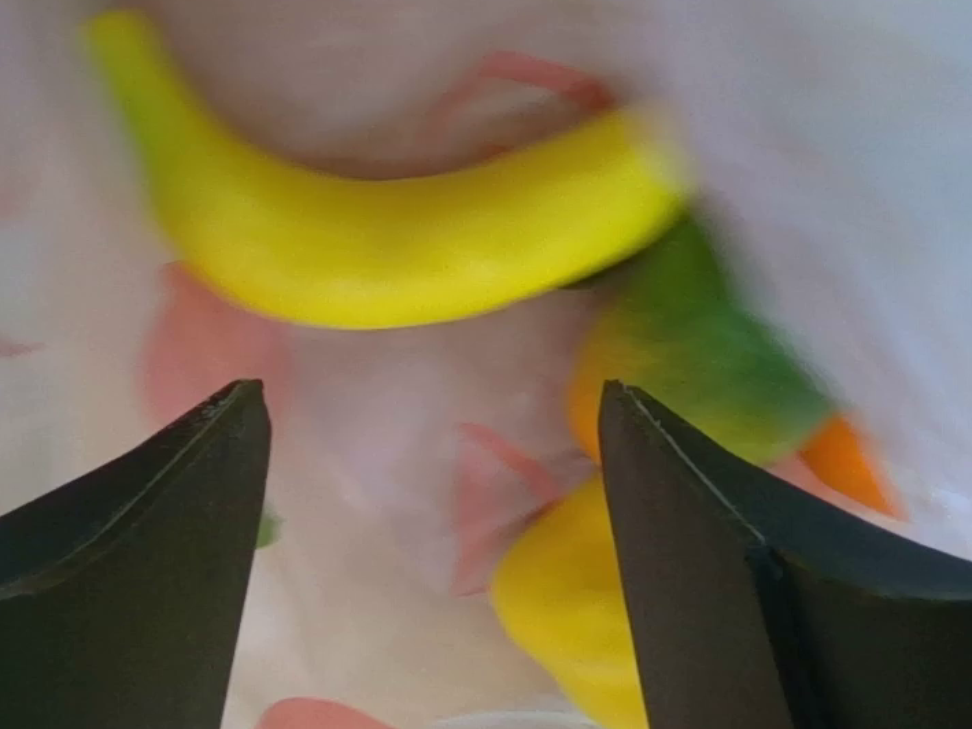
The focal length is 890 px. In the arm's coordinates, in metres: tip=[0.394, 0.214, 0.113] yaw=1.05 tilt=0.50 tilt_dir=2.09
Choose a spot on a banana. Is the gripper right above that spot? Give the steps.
Banana: at (395, 236)
Spot straight below the gripper: (360, 243)
Offset right in the image ≈ 0.009 m
Offset up in the image ≈ 0.001 m
Image right, in the arm's axes = (cos(yaw), sin(yaw)) = (cos(1.05), sin(1.05)) = (0.498, 0.867)
Image up, in the arm's axes = (-sin(yaw), cos(yaw)) = (-0.867, 0.498)
Move = offset right × image right + offset up × image up = 0.009 × (0.498, 0.867) + 0.001 × (-0.867, 0.498) = (0.004, 0.008) m
New position = tip + move = (0.394, 0.214) + (0.004, 0.008) = (0.398, 0.222) m
Distance to move = √(0.004² + 0.008²) = 0.009 m
Lined up (within 0.02 m)? 0.009 < 0.02, so yes
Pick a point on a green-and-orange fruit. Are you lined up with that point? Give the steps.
Green-and-orange fruit: at (703, 350)
Spot straight below the gripper: (360, 243)
Offset right in the image ≈ 0.093 m
Offset up in the image ≈ -0.041 m
Image right, in the arm's axes = (cos(yaw), sin(yaw)) = (cos(1.05), sin(1.05)) = (0.498, 0.867)
Image up, in the arm's axes = (-sin(yaw), cos(yaw)) = (-0.867, 0.498)
Move = offset right × image right + offset up × image up = 0.093 × (0.498, 0.867) + (-0.041) × (-0.867, 0.498) = (0.082, 0.060) m
New position = tip + move = (0.394, 0.214) + (0.082, 0.060) = (0.476, 0.274) m
Distance to move = √(0.082² + 0.060²) = 0.102 m
Lined up (within 0.02 m)? 0.102 ≥ 0.02, so no
